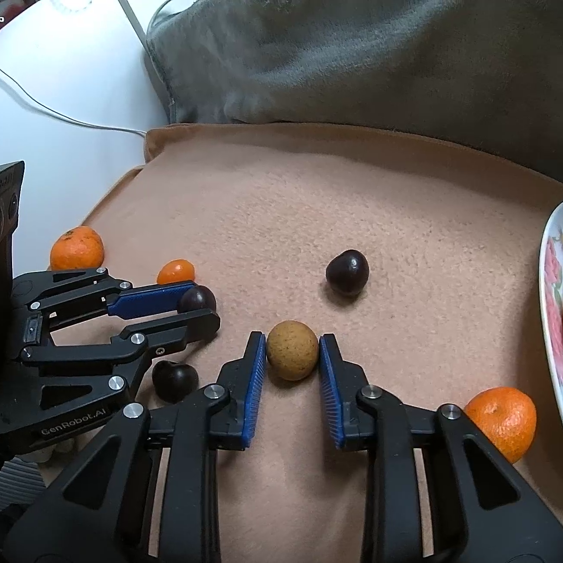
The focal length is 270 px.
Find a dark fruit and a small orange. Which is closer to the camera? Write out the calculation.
Dark fruit: pixel (348, 270), depth ≈ 13.0 cm
Small orange: pixel (497, 411), depth ≈ 6.5 cm
Comparison: 6.5 < 13.0
Closer: small orange
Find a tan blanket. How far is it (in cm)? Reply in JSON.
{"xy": [259, 206], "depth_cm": 20.3}
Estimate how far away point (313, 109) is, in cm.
20.1
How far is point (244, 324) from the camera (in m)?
0.15
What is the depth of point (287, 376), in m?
0.12
